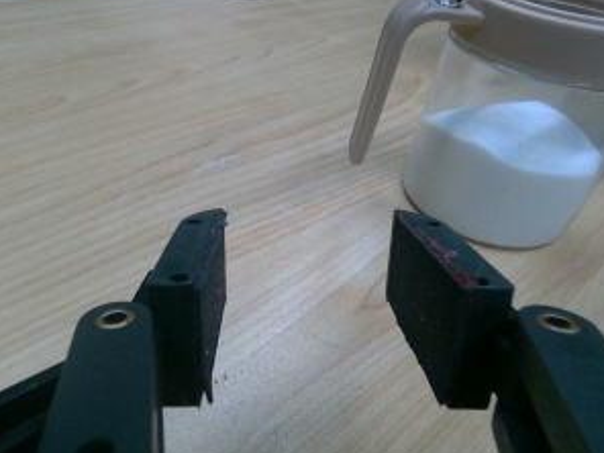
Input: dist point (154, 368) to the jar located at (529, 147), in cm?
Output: ~16 centimeters.
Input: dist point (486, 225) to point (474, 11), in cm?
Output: ~9 centimeters.
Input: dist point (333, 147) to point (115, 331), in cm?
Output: ~20 centimeters.
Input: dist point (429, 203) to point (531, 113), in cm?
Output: ~6 centimeters.
